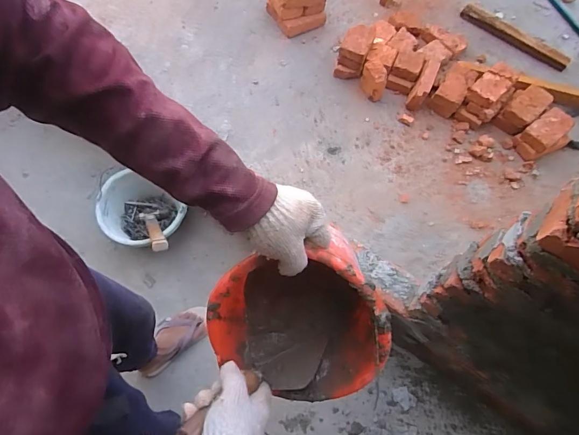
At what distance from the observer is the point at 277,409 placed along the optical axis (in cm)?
113.5

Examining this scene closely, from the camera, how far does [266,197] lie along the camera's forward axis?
0.366 metres

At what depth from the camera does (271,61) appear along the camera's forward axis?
1.660 meters

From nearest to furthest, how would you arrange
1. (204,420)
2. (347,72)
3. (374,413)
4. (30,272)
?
1. (30,272)
2. (204,420)
3. (374,413)
4. (347,72)

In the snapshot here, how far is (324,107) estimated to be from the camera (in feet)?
5.221

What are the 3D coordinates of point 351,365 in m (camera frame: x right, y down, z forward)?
(0.089, 0.213, 0.567)

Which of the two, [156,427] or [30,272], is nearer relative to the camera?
[30,272]

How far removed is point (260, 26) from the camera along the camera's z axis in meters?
1.743

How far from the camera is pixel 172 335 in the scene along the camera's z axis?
1159mm

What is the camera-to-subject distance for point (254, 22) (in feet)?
5.760

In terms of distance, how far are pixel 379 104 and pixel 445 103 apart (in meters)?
0.252

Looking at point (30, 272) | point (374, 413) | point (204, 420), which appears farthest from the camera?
point (374, 413)

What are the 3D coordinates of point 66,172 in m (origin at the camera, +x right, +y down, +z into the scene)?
(-0.773, -0.158, 1.368)

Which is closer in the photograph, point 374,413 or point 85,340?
point 85,340

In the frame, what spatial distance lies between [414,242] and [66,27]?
49.69 inches

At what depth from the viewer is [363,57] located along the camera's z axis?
1.550m

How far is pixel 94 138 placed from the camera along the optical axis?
338 millimetres

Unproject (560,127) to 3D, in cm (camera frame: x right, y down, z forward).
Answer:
(102.1, -33.7, 148.1)

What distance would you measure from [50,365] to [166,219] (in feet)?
3.371

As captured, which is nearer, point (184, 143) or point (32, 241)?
point (32, 241)

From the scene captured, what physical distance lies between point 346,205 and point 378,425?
0.716 meters

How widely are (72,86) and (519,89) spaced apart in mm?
1688

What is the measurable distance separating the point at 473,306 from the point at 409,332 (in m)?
0.332
